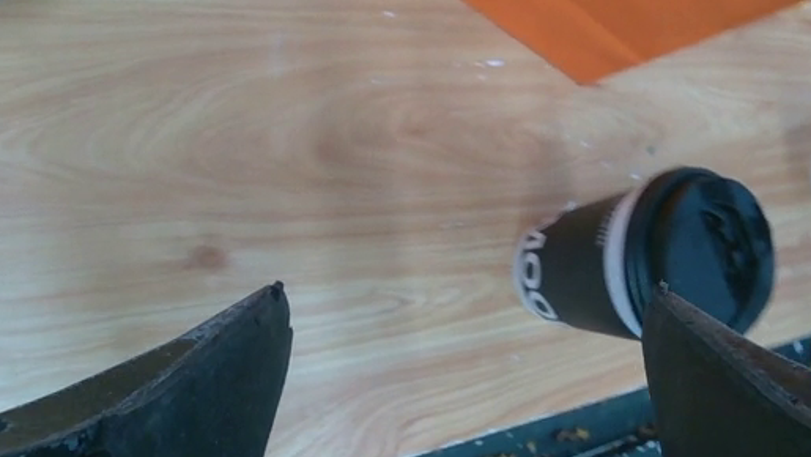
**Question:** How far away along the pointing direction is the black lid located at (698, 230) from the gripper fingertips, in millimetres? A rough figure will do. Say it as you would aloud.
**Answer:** one hundred eight millimetres

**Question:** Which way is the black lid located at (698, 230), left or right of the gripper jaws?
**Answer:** right

